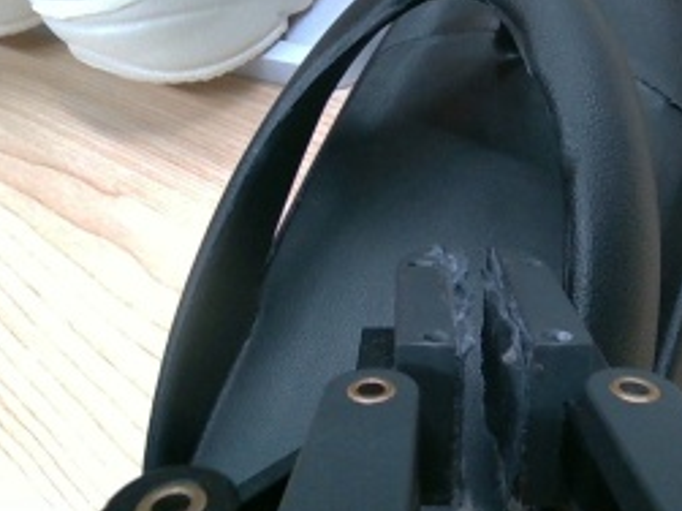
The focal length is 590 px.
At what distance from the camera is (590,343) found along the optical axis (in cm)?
7.1

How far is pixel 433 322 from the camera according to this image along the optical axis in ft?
0.259

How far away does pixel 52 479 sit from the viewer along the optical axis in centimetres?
17.6

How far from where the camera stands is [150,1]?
0.187m

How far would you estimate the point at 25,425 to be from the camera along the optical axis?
189 millimetres

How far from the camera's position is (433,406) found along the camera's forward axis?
74 mm

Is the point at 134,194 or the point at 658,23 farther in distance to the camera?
the point at 134,194

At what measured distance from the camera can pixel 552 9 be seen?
0.333ft

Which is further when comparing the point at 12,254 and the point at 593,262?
the point at 12,254

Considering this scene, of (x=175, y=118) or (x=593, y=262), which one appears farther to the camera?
(x=175, y=118)

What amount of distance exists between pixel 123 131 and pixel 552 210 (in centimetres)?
17.7

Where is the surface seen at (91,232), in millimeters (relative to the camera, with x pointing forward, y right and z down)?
(220, -86, -8)

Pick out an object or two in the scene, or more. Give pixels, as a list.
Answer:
- footbed [389, 254]

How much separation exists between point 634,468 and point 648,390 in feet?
0.048

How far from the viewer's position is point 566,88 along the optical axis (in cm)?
9.2

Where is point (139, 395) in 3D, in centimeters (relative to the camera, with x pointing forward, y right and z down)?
(17.9, -5.7, 4.1)

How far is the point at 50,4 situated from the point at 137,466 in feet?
0.464

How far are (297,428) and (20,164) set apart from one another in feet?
0.575
